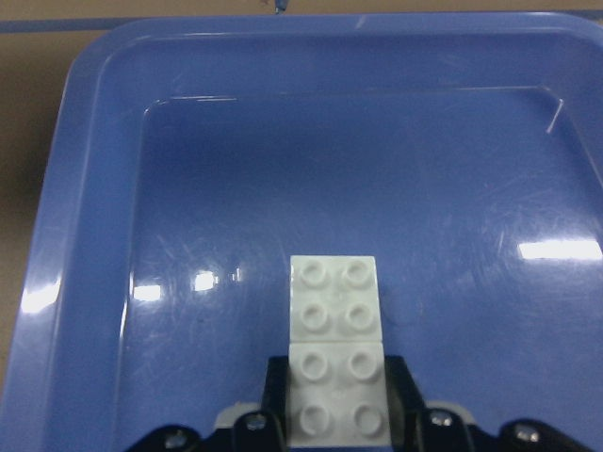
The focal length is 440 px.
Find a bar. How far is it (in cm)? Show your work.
Location: (334, 311)
Opposite edges: (288, 351), (383, 351)
Span in the image = 383 − 288 = 95 px
Actual span ≈ 3.2 cm
Depth = focal length × actual span ÷ span in the image = 440 × 3.2 ÷ 95 = 14.8 cm
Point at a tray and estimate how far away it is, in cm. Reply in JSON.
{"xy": [66, 188], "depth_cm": 15.8}
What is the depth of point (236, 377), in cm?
16.1
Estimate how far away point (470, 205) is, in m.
0.200
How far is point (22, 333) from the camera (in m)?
0.134
